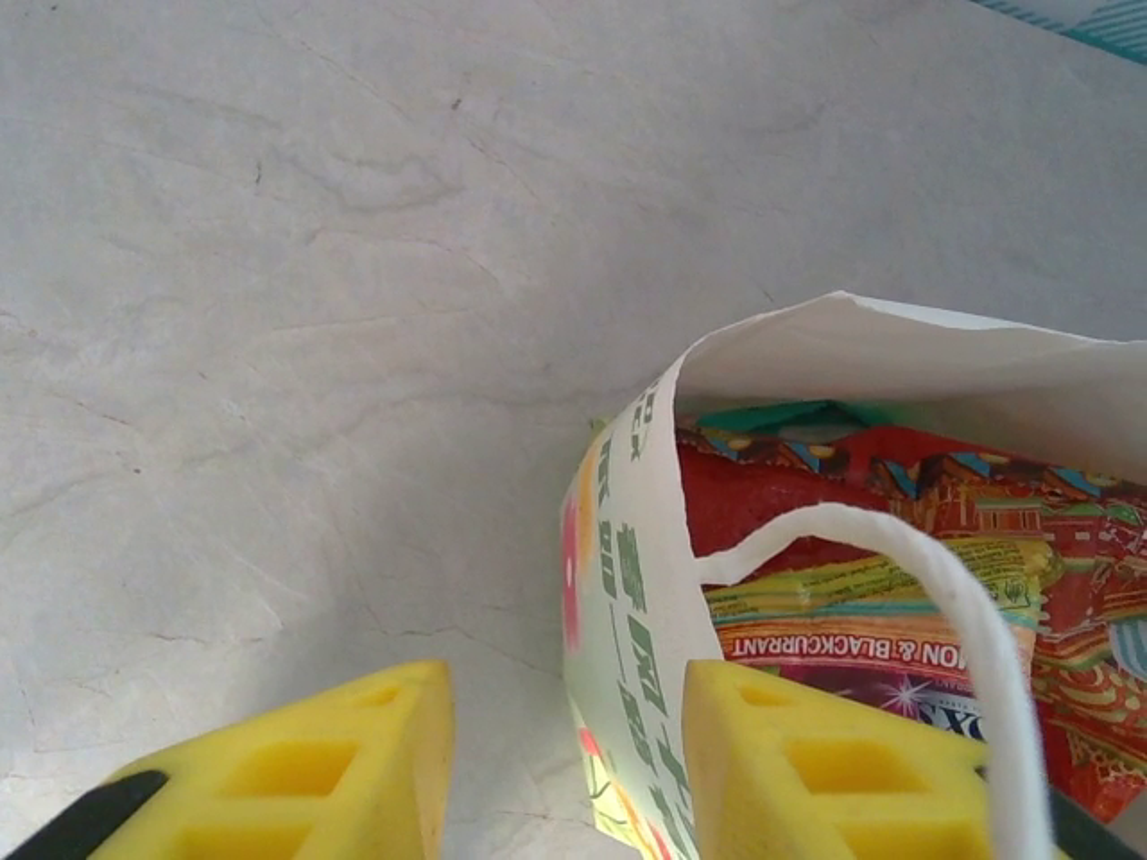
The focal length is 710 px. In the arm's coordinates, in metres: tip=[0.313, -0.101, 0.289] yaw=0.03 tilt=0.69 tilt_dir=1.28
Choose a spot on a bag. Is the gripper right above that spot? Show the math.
Bag: at (1036, 393)
Going straight down, the gripper lands at: (428, 606)
Error right in the picture ≈ 0.140 m
Error up in the picture ≈ 0.062 m
Picture right, in the arm's axes = (cos(yaw), sin(yaw)) = (cos(0.03), sin(0.03)) = (1.000, 0.030)
Picture up, in the arm's axes = (-sin(yaw), cos(yaw)) = (-0.030, 1.000)
Move = error right · picture right + error up · picture up = 0.140 · (1.000, 0.030) + 0.062 · (-0.030, 1.000) = (0.138, 0.066) m
Goal = tip + move = (0.313, -0.101) + (0.138, 0.066) = (0.451, -0.035) m
Distance to move = √(0.138² + 0.066²) = 0.153 m
Lined up (within 0.02 m)? 0.153 ≥ 0.02, so no
